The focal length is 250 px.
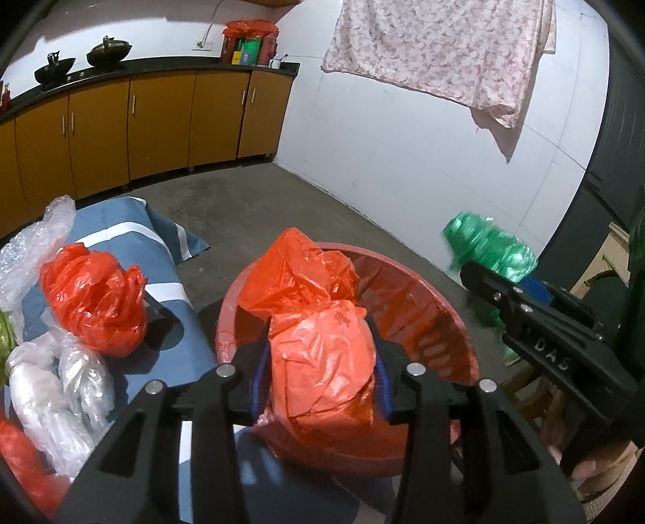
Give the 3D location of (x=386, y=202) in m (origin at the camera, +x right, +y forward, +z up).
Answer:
(0.375, 1.387, 0.361)

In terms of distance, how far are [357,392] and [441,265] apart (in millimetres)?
1372

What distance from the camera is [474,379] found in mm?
203

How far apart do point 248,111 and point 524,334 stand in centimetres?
181.0

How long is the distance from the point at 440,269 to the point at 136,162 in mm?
1888

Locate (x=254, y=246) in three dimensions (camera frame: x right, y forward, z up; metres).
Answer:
(-0.300, 1.072, 0.078)

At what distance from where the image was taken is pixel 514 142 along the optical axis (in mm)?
777

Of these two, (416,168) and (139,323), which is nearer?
(139,323)

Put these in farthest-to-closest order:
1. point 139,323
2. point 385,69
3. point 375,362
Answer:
point 385,69
point 139,323
point 375,362

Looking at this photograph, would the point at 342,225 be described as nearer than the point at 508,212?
No

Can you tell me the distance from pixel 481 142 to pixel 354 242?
845 mm

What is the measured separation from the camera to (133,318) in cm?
12.9

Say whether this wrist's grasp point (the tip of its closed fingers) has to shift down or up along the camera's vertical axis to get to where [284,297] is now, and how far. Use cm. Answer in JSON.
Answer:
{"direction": "up", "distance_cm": 1.9}

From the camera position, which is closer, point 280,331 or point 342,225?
point 280,331

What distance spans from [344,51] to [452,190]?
3.566 ft

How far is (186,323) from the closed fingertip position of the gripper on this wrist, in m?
0.127

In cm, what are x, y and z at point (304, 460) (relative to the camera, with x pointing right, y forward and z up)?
(-1.2, 12.3, -12.6)

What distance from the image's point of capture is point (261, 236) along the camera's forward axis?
44.90 inches

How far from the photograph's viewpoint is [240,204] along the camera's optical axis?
1308 millimetres

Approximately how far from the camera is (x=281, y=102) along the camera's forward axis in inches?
60.51

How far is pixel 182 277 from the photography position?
0.830 meters

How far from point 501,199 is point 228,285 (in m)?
1.268

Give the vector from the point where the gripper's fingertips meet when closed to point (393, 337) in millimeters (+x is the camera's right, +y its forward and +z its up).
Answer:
(109, 226, -76)

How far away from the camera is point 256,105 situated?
1.419m

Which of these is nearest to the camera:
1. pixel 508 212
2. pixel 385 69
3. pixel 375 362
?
pixel 375 362

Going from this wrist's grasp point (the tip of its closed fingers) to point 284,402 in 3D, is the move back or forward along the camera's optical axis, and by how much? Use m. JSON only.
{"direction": "back", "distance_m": 0.050}

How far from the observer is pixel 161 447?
0.042 meters
